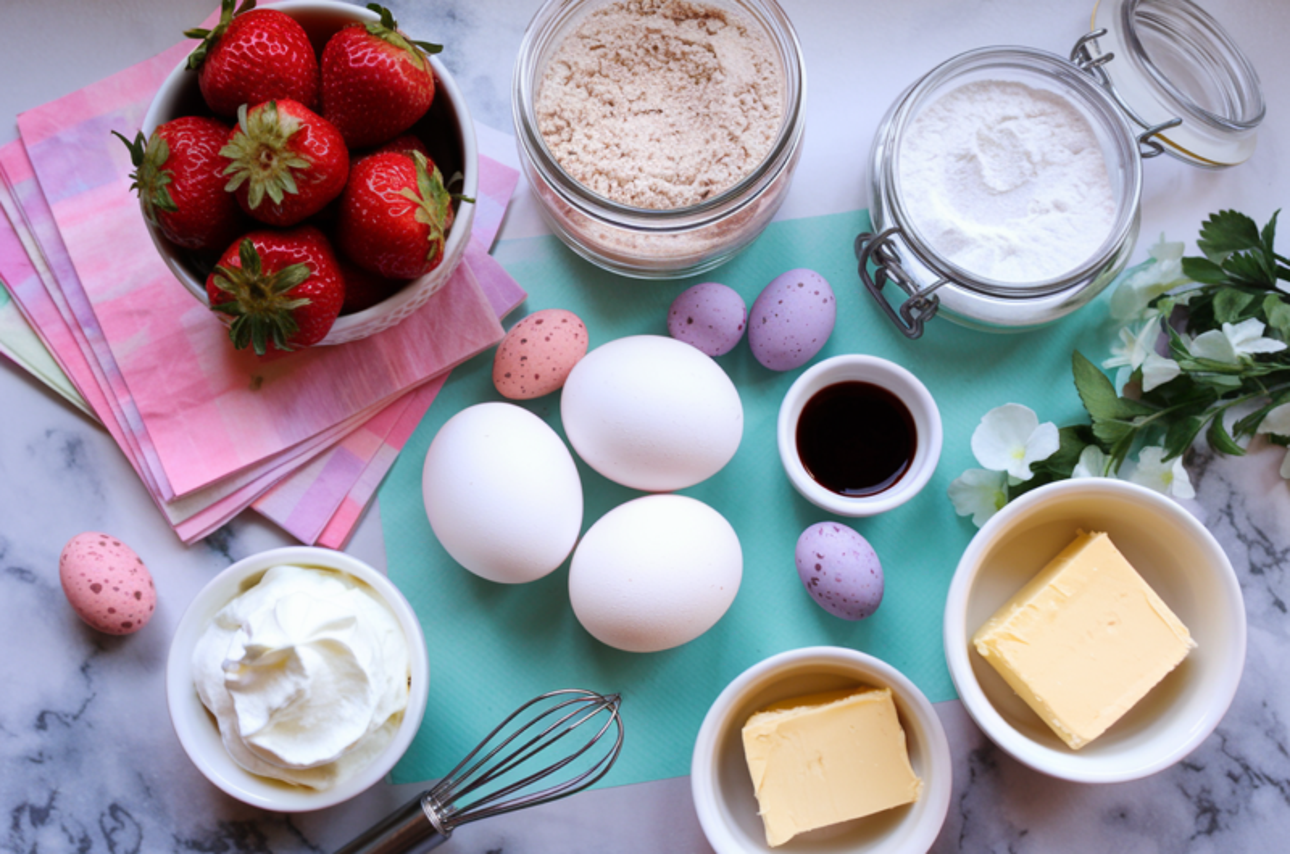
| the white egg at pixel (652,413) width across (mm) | 48 |
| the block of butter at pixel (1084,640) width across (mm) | 50 |
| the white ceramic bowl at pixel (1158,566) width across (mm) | 95 |
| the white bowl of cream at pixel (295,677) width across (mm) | 81 |
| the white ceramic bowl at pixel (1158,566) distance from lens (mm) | 354 |
